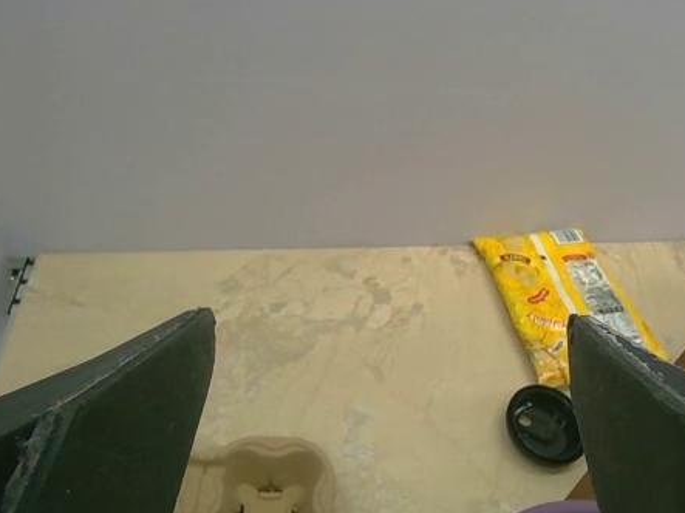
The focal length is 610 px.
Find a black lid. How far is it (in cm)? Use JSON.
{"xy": [540, 417], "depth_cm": 64.8}
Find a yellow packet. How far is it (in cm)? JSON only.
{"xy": [551, 278], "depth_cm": 78.0}
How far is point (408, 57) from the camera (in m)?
0.636
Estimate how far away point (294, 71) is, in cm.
62.3
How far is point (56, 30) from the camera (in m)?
0.548
